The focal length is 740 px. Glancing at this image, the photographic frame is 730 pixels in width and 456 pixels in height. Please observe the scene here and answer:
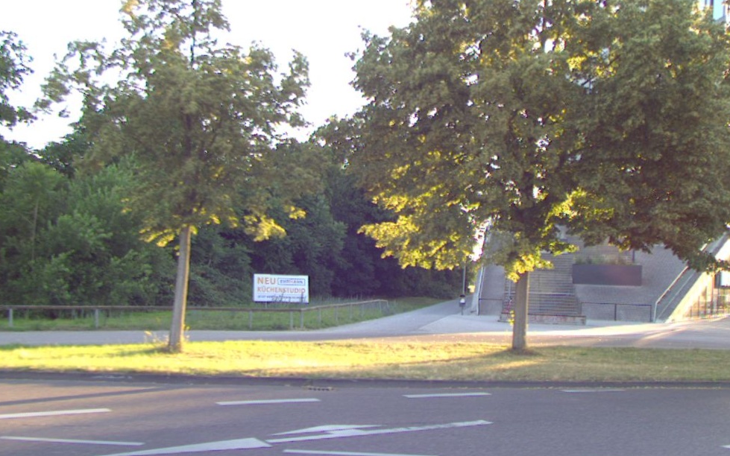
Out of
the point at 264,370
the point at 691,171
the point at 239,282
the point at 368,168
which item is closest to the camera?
the point at 264,370

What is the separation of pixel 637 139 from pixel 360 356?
763 cm

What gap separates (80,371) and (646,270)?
40.3m

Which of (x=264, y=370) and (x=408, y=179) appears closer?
(x=264, y=370)

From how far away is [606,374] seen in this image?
13.4 meters

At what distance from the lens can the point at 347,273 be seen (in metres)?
66.6

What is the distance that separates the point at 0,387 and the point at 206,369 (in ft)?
10.6

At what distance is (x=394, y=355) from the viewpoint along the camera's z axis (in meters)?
17.4

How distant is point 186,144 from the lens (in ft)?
52.8

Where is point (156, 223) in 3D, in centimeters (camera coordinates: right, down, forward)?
(-437, -10, 1523)

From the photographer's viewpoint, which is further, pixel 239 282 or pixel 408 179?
pixel 239 282

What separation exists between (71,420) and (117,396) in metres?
1.87

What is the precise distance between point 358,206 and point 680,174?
164 feet

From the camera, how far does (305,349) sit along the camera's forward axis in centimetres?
1780

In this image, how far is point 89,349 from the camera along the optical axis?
1549cm

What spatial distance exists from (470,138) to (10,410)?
36.1ft

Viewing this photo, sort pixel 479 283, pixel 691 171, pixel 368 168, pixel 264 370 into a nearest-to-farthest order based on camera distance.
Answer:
pixel 264 370
pixel 691 171
pixel 368 168
pixel 479 283

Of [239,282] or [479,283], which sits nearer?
[239,282]

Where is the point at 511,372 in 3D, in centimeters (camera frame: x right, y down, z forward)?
(262, 251, 1335)

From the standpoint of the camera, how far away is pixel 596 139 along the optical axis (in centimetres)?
1739

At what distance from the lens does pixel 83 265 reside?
96.5ft

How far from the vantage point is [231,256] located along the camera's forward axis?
143 feet

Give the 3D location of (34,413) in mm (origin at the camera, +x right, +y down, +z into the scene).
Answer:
(-3869, 2079, 8288)
